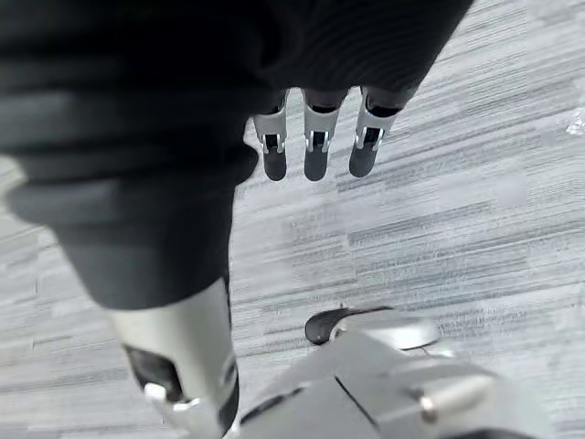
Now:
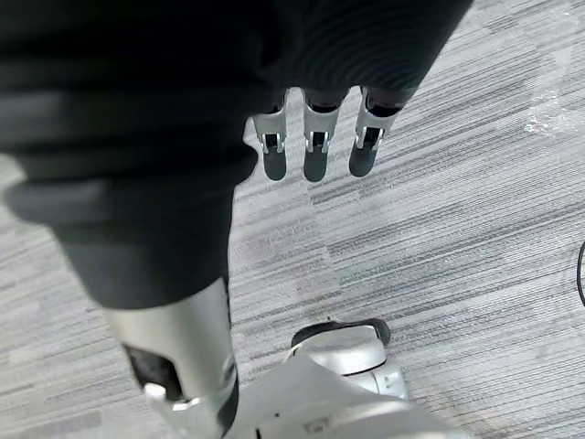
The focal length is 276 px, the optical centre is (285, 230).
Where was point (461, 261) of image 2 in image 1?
[482, 261]
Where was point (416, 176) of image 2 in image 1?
[446, 172]
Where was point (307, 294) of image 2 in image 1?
[323, 279]
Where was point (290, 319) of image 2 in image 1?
[306, 300]
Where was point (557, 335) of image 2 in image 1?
[571, 344]
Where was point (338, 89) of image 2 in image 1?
on the gripper
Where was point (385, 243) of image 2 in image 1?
[406, 236]
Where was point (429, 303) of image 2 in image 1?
[443, 299]
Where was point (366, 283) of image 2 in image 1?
[382, 274]
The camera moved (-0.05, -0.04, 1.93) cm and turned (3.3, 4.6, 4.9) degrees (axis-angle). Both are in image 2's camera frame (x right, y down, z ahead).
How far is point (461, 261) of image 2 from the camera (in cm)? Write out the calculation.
In image 1: (482, 261)
Lens distortion: small
Without the rotation = (482, 261) rotated by (-3.3, -4.6, -4.9) degrees = (454, 260)
Shift in x = 454 - 461 = -7 px, too small to triangulate
Depth: about 51.0 cm
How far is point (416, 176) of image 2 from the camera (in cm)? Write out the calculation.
In image 1: (446, 172)
Lens distortion: small
Without the rotation = (446, 172) rotated by (-3.3, -4.6, -4.9) degrees = (411, 179)
Shift in x = 411 - 416 = -5 px, too small to triangulate
Depth: about 55.3 cm
